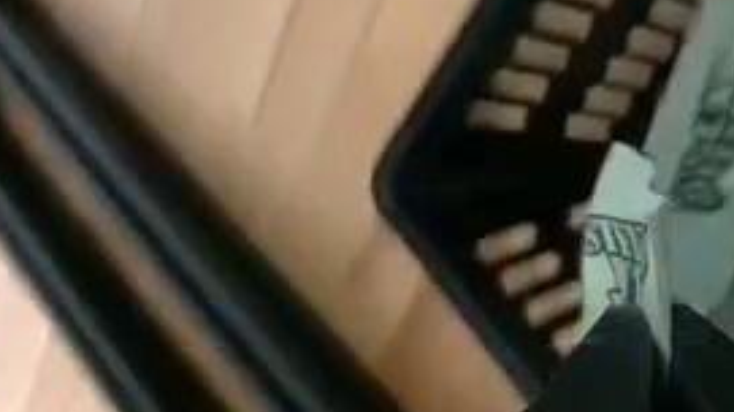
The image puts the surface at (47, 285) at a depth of 32.8 cm.
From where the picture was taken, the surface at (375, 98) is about 23.0 cm away.
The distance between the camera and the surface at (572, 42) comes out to 14.4 cm.
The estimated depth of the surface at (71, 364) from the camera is 36.1 cm.
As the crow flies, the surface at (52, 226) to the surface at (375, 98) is 15.8 cm.
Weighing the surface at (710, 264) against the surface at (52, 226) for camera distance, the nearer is the surface at (710, 264).
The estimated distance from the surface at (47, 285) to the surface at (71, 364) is 4.6 cm.
